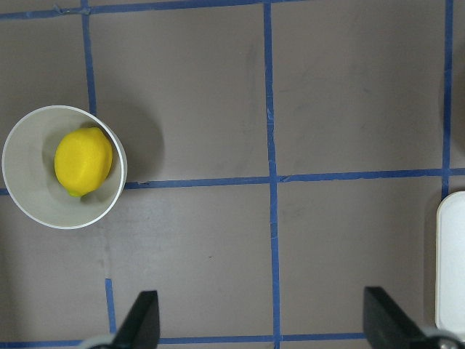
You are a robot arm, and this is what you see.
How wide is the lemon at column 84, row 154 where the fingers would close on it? I'd say 7.6 cm.
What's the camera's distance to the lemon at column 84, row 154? Depth: 42.4 cm.
